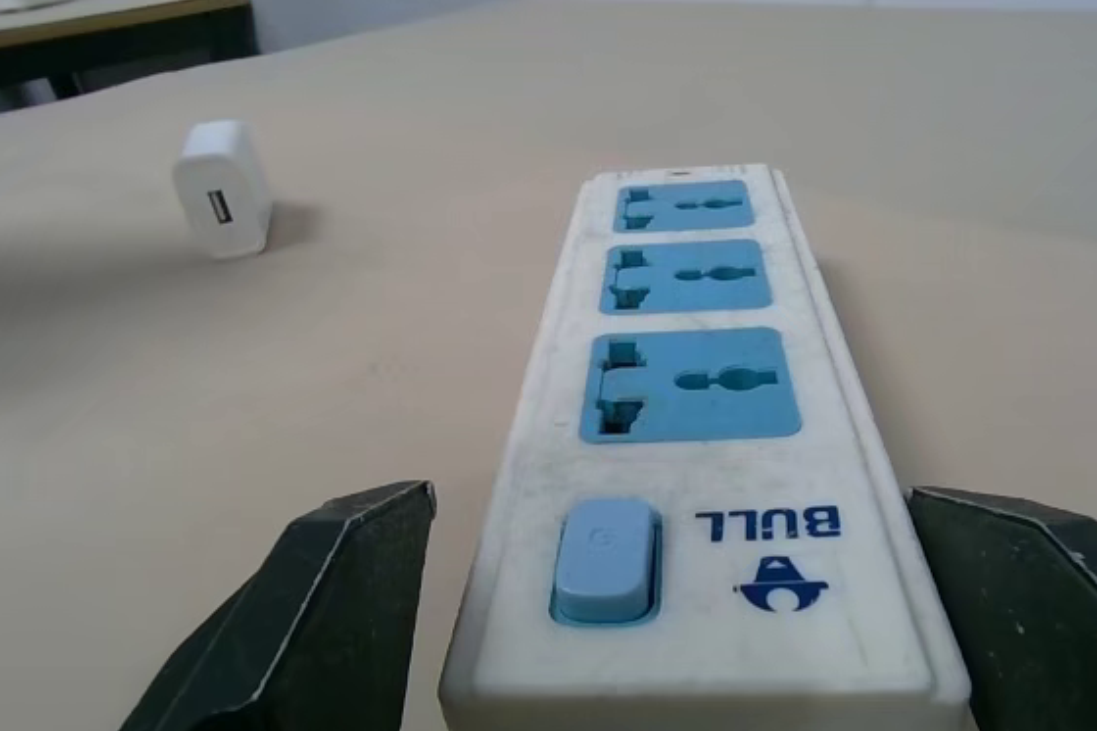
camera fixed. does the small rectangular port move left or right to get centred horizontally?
right
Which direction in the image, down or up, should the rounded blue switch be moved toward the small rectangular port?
up
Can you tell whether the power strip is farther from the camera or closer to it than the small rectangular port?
closer
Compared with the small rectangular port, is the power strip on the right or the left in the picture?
right
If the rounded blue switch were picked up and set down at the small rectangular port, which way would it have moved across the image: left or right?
left
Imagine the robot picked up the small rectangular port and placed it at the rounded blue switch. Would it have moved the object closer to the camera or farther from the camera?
closer
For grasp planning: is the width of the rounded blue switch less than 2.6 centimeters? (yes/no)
yes
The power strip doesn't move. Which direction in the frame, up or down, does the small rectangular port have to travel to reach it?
down
